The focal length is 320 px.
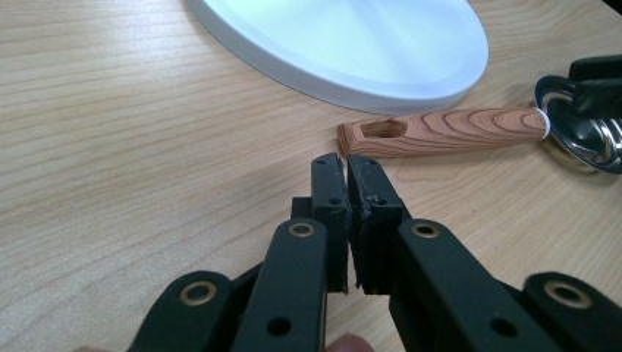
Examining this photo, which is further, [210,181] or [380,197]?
[210,181]

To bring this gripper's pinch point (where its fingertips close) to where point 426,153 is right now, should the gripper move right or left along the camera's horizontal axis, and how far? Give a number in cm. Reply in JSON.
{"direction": "right", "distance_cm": 4.5}

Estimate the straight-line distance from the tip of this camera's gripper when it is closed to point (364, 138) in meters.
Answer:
0.026

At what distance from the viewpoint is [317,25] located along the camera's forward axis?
6.69 inches

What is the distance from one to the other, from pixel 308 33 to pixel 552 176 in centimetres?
15.9

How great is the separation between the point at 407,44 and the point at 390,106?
55 mm

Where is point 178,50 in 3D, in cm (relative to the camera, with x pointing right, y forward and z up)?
(-6.1, 14.5, 5.7)

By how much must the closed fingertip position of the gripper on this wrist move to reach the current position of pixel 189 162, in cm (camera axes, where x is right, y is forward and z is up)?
(-5.5, 0.6, 0.7)

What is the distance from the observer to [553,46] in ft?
0.929

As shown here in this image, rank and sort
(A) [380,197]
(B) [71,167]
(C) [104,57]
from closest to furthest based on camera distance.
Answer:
1. (A) [380,197]
2. (B) [71,167]
3. (C) [104,57]

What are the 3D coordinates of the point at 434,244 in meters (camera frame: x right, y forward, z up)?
(0.026, 0.067, -0.014)

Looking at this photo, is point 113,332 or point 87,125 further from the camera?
point 87,125

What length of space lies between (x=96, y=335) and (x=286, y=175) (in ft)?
0.253

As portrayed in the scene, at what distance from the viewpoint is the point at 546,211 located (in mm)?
163

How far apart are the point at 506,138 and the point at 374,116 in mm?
68

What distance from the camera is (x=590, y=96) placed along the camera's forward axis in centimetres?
18.5

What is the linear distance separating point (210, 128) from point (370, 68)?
0.288 ft

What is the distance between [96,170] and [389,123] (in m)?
0.116

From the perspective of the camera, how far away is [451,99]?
17.6 cm

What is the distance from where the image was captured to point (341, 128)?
0.459ft

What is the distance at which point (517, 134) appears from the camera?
16.0 centimetres

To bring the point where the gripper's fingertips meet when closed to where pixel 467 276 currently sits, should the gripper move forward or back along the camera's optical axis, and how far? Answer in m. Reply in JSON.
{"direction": "back", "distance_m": 0.054}

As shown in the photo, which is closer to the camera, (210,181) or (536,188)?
(210,181)

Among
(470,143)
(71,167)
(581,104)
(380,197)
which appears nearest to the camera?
(380,197)

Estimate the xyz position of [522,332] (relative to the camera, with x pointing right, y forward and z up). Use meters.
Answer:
(0.031, 0.046, -0.023)

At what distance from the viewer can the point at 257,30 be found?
151 mm

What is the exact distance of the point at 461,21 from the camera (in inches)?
8.89
